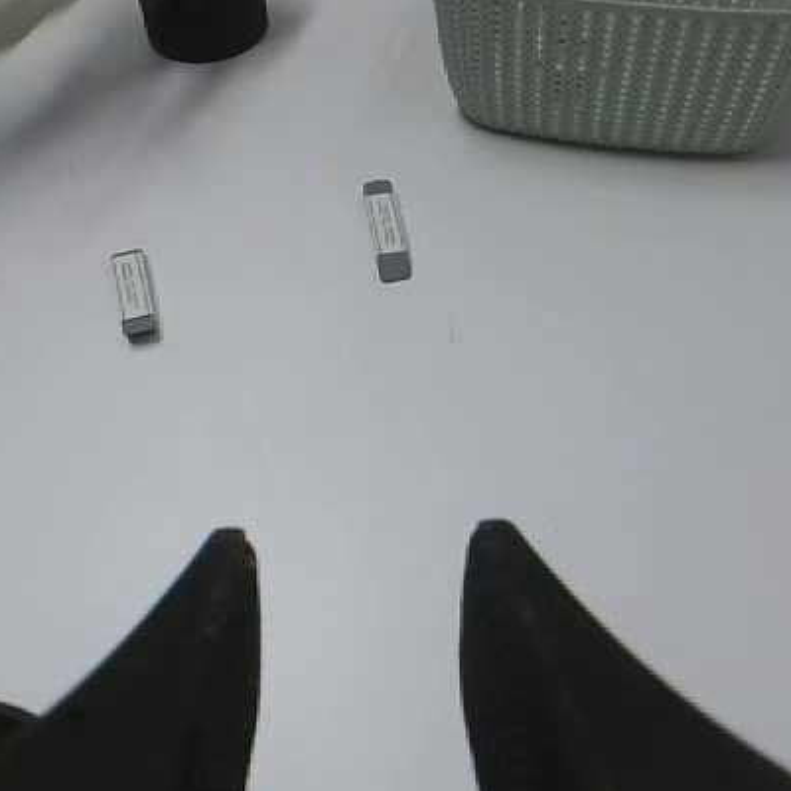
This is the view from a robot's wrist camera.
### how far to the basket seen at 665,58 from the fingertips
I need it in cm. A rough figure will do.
The basket seen at 665,58 is located 40 centimeters from the end effector's fingertips.

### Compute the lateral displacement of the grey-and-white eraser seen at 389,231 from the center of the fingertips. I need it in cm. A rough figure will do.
For the fingers to line up with the grey-and-white eraser seen at 389,231, the hand should shift 2 centimeters right.

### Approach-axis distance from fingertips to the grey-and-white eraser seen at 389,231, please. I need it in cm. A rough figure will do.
The grey-and-white eraser seen at 389,231 lies ahead of the gripper tips, along the gripper axis, by 35 centimeters.

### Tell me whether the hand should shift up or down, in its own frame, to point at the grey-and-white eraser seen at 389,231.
In the tool frame, the vertical direction toward the grey-and-white eraser seen at 389,231 is down.

